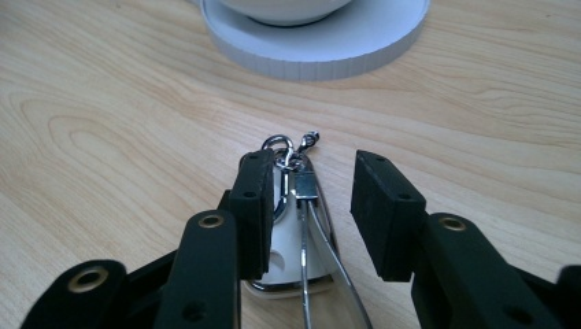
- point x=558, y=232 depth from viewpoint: 13.4 centimeters
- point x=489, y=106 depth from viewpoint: 17.3 centimeters
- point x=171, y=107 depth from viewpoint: 18.6 centimeters
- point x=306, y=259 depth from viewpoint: 10.3 centimeters
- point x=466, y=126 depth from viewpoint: 16.6 centimeters
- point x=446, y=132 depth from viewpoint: 16.5 centimeters
